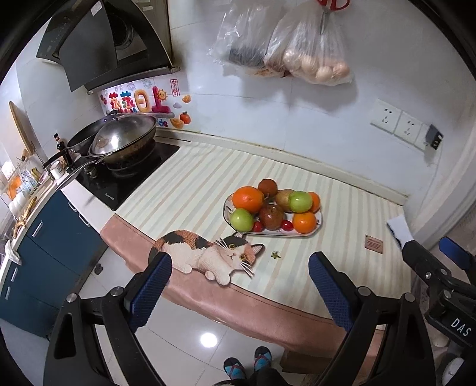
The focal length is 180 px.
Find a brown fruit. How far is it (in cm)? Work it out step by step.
Location: (271, 215)
Opposite edges: (271, 204), (271, 230)
Apparent span = 230 - 204 = 26 px
True span: about 6.5 cm
Distance = focal length * true span / apparent span = 180 * 6.5 / 26 = 45.0 cm
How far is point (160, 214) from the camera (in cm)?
52.2
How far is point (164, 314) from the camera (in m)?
0.949
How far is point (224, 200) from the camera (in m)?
0.551
